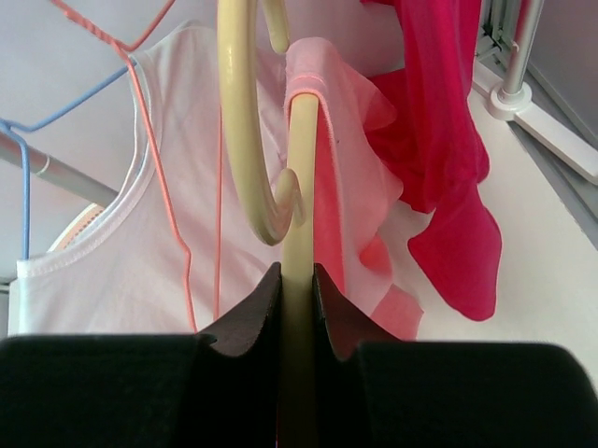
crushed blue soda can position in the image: Crushed blue soda can not visible
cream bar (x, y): <297, 308>
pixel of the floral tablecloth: Not in this picture
